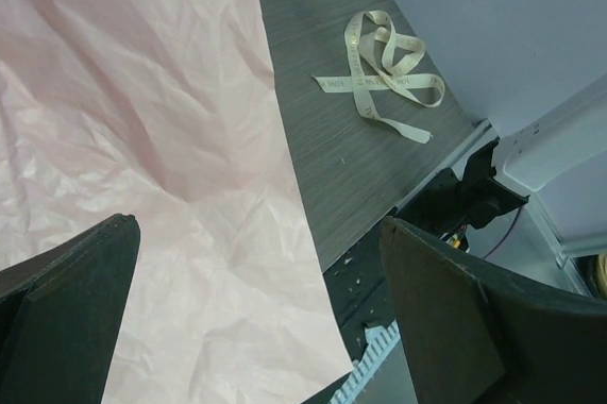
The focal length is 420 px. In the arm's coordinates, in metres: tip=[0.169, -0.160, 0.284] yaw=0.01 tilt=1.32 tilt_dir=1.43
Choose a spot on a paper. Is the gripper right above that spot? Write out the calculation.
Paper: at (100, 81)
Where the gripper would land: (106, 297)
Gap right in the picture ≈ -0.041 m
Gap up in the picture ≈ 0.179 m
Picture right, in the arm's axes = (cos(yaw), sin(yaw)) = (cos(0.01), sin(0.01)) = (1.000, 0.010)
Picture up, in the arm's axes = (-sin(yaw), cos(yaw)) = (-0.010, 1.000)
Move = gap right * picture right + gap up * picture up = -0.041 * (1.000, 0.010) + 0.179 * (-0.010, 1.000) = (-0.043, 0.179) m
Goal = tip + move = (0.169, -0.160) + (-0.043, 0.179) = (0.126, 0.019) m
Distance to move = sqrt((-0.043)^2 + 0.179^2) = 0.184 m
Lined up (within 0.02 m)? 0.184 >= 0.02, so no
